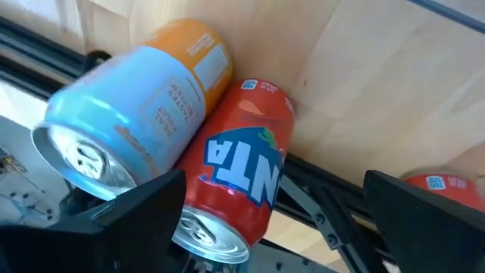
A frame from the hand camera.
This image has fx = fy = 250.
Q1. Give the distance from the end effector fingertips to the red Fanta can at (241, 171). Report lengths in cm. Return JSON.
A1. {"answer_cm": 2.8}

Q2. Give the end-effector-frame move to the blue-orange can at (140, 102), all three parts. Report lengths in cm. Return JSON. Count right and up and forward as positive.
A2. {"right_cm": -6.0, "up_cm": 3.2, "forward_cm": 1.9}

